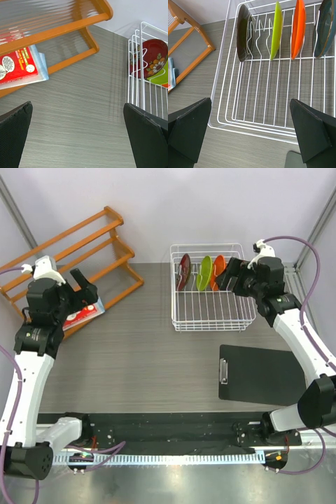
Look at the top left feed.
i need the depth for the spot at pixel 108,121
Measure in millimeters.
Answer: 511
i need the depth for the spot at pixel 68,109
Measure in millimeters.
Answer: 473
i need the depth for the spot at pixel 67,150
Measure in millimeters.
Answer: 433
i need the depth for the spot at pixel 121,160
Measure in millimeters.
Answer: 485
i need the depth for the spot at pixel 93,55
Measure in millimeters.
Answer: 574
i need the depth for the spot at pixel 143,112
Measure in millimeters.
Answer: 112
